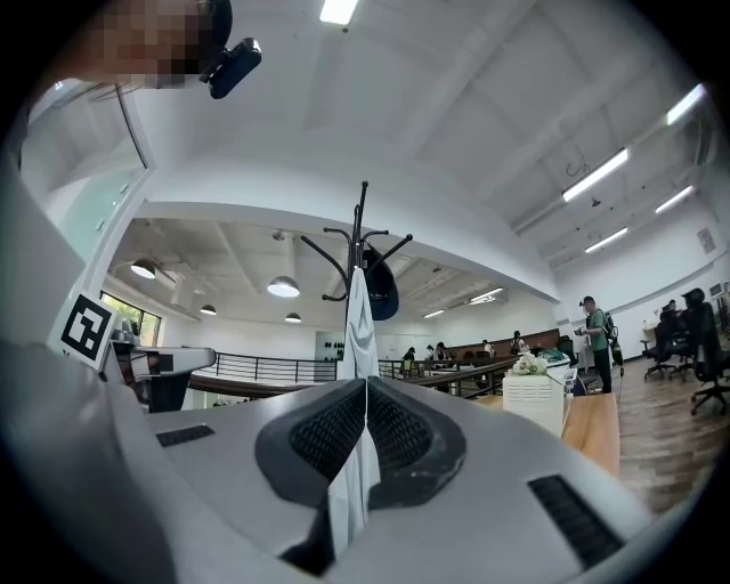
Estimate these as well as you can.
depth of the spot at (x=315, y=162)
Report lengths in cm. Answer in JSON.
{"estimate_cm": 146}
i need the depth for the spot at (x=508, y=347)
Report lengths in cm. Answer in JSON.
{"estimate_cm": 465}
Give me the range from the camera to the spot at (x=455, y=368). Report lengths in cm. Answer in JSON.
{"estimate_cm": 361}
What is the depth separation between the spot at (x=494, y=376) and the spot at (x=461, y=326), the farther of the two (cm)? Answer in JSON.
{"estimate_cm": 465}
